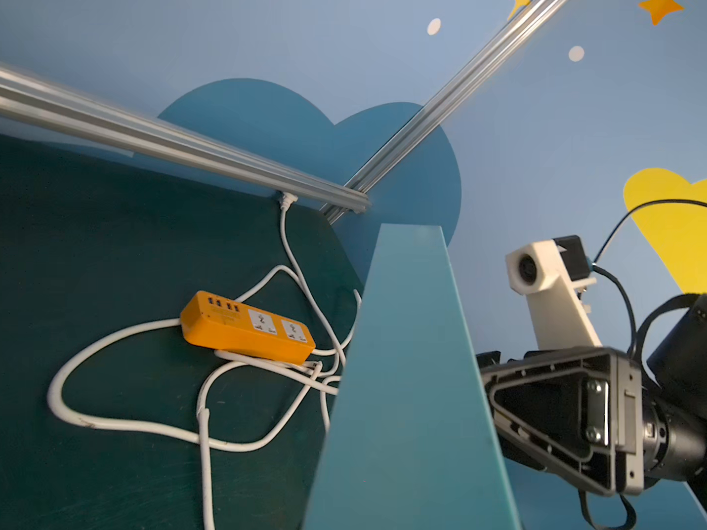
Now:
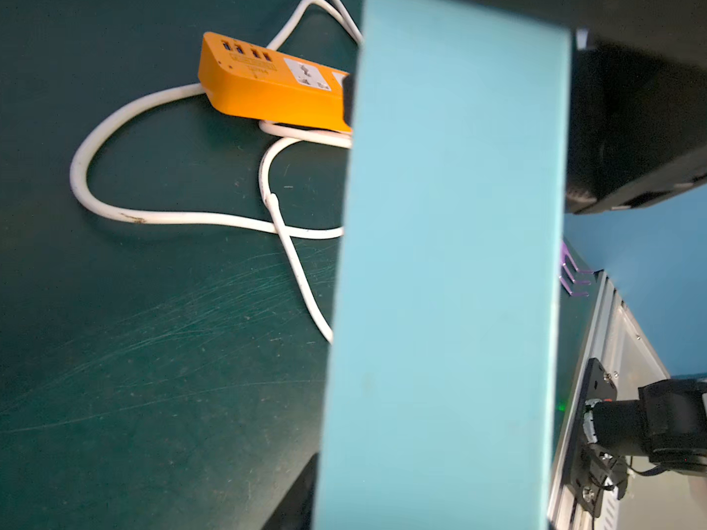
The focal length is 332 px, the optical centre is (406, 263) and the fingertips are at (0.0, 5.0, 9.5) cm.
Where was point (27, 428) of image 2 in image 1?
out of view
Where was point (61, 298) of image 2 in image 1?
out of view
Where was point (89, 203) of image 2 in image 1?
[56, 408]
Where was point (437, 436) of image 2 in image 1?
out of view
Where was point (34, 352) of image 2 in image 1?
out of view
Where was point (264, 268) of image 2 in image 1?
[176, 476]
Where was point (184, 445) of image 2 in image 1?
out of view
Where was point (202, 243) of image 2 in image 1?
[130, 448]
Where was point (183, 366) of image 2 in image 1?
out of view
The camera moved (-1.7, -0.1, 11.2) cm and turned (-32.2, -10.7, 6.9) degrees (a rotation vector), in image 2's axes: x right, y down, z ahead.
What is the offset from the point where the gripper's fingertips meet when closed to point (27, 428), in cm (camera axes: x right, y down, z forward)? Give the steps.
Match in image 1: out of view, so can't triangulate
Estimated depth ≈ 16.0 cm
Right of the camera ≈ -18.4 cm
Down from the camera ≈ 7.3 cm
From the fingertips = (right, down, depth) - fingertips = (-18.4, 7.3, 16.0) - (0.0, 5.0, 9.5) = (-18.4, 2.3, 6.5) cm
If I closed now, would that point be between the fingertips? no
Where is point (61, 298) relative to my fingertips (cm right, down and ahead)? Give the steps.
Match in image 1: out of view, so can't triangulate
Estimated depth ≈ 17.9 cm
Right of the camera ≈ -18.6 cm
Down from the camera ≈ 1.6 cm
From the fingertips = (right, down, depth) - fingertips = (-18.6, 1.6, 17.9) - (0.0, 5.0, 9.5) = (-18.6, -3.4, 8.4) cm
If I closed now, would that point be between the fingertips? no
